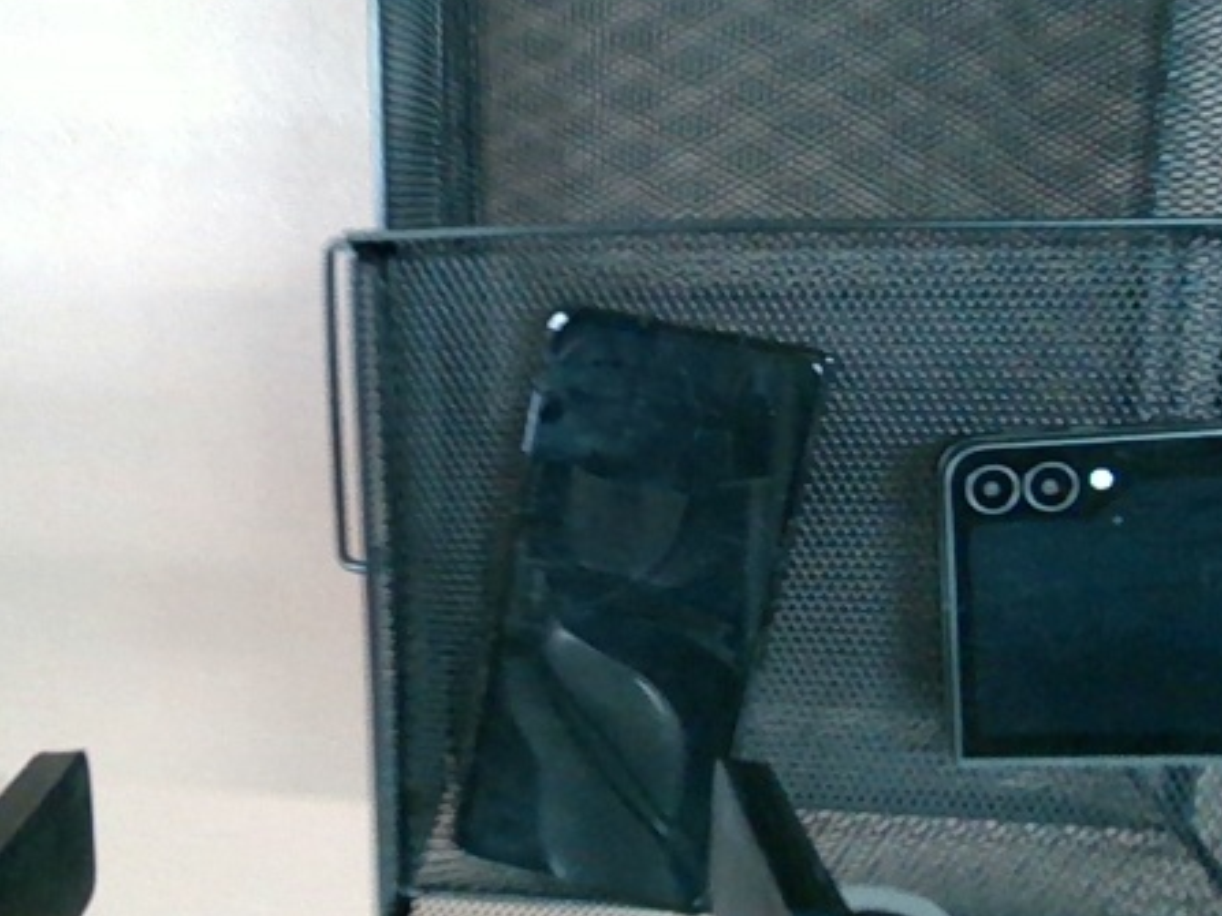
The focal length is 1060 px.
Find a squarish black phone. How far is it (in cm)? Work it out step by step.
Position in the image: (1108, 597)
Edge pixels: (1108, 433), (1108, 758)
Apparent size = 758 - 433 = 325 px
Real size ≈ 8.1 cm
Depth = focal length × real size / apparent size = 1060 × 8.1 / 325 = 26.4 cm
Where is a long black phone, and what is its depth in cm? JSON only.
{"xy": [641, 602], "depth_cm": 27.9}
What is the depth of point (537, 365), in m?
0.276
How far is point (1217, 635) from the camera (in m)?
0.249
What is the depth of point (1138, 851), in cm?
32.8
